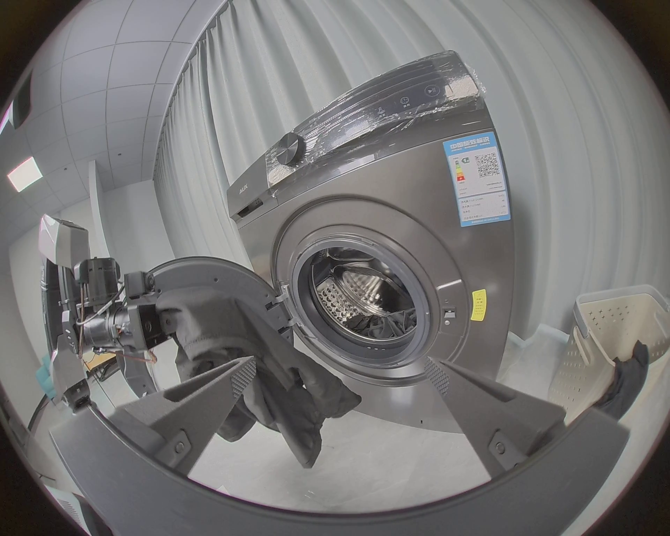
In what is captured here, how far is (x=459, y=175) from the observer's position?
18.2cm

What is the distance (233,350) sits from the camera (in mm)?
168

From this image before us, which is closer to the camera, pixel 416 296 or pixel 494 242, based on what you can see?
pixel 494 242

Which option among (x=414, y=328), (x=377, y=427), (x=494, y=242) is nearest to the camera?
(x=494, y=242)

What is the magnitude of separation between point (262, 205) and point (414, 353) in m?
0.459

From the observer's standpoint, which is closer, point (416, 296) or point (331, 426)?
point (416, 296)

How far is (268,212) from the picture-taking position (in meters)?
0.380

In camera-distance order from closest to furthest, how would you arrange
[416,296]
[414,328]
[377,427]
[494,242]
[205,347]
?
[205,347] → [494,242] → [416,296] → [414,328] → [377,427]

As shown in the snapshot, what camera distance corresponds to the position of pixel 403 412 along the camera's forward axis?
0.416 metres

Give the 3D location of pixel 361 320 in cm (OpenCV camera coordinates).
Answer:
(8.9, 18.2, 60.3)

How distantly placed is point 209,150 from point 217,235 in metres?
0.712

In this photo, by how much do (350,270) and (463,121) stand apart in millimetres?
598

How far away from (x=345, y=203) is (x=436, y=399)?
1.570 feet

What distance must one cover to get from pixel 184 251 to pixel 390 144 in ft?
10.729

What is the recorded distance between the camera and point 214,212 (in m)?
1.316

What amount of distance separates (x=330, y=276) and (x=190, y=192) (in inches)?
73.52

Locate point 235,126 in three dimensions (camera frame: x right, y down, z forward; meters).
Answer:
(-0.616, -0.872, 0.851)

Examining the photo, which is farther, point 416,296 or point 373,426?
point 373,426

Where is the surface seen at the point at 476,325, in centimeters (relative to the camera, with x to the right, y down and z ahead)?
(22.5, 9.2, 23.8)

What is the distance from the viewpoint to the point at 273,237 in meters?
0.407

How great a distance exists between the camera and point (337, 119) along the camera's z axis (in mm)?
226

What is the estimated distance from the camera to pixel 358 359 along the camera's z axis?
0.427 meters

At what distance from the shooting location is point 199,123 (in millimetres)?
1028
